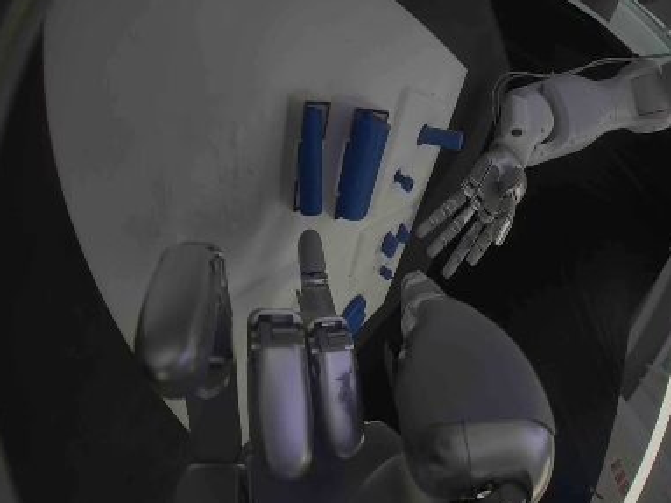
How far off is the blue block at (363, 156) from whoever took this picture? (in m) 0.164 metres.
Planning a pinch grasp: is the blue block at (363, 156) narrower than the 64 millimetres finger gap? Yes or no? Yes.
